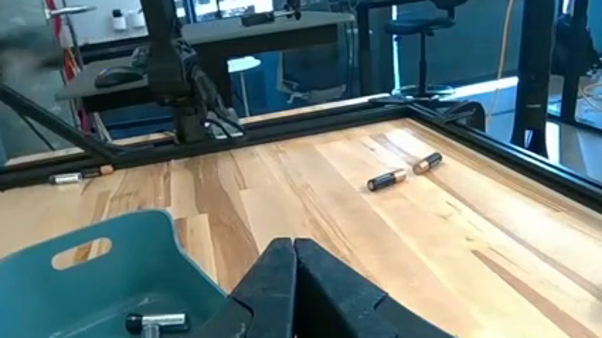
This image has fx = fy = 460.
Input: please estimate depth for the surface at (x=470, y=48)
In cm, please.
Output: The depth is 368.6 cm.
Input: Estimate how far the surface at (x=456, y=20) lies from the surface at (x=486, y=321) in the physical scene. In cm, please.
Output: Roughly 365.2 cm in a straight line.
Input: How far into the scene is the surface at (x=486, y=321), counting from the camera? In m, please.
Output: Approximately 0.335 m.
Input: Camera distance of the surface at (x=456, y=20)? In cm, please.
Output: The depth is 361.8 cm.
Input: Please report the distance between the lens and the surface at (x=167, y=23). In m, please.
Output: Roughly 0.645 m from the viewpoint.
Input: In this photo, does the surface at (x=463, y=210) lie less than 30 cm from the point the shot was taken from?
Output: No
